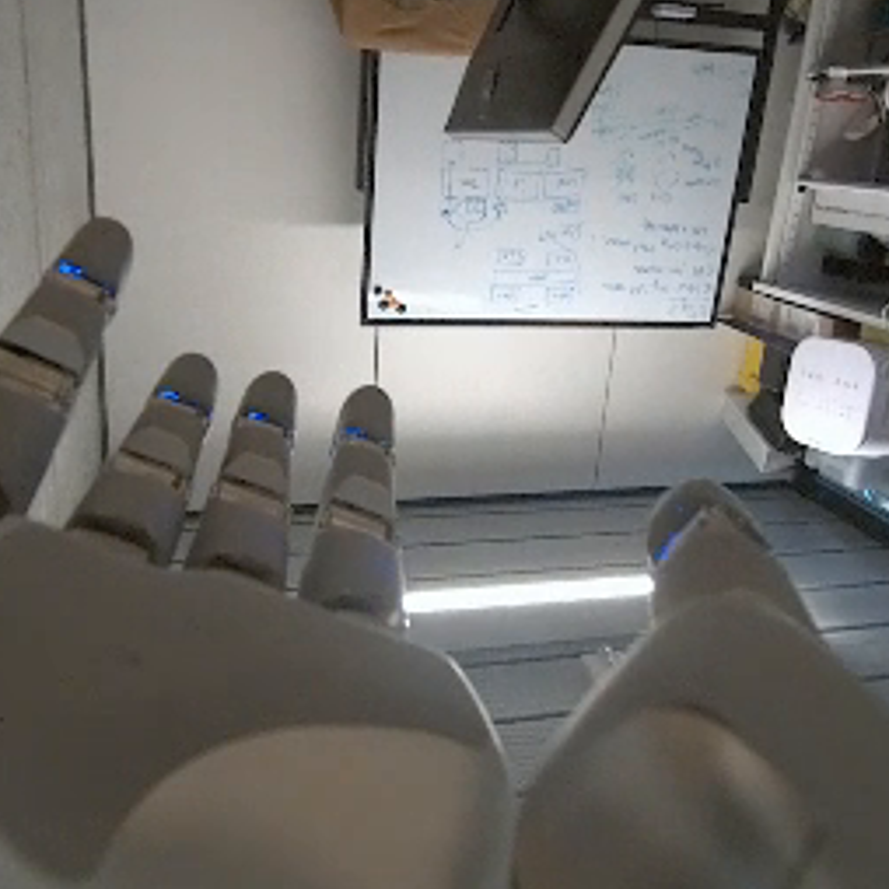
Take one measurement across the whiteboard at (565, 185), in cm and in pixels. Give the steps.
Real size: about 114.6 cm
Opposite edges: (372, 185), (736, 185)
Size in pixels = 736 - 372 = 364 px
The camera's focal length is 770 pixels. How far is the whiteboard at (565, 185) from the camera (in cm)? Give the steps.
Depth = focal length * real size / size in pixels = 770 * 114.6 / 364 = 242.4 cm
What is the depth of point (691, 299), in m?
2.50
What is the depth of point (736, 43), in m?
2.29
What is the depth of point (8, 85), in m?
1.36
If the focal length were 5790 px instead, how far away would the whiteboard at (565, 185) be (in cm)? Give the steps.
Depth = focal length * real size / size in pixels = 5790 * 114.6 / 364 = 1822.9 cm
